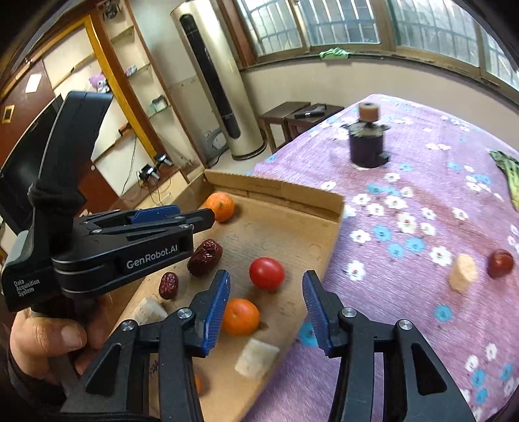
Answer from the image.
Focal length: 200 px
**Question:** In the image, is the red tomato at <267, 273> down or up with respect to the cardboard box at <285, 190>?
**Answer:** down

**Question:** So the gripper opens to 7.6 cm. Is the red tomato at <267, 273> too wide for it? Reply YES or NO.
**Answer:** NO

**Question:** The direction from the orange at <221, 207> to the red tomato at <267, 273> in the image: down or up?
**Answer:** down

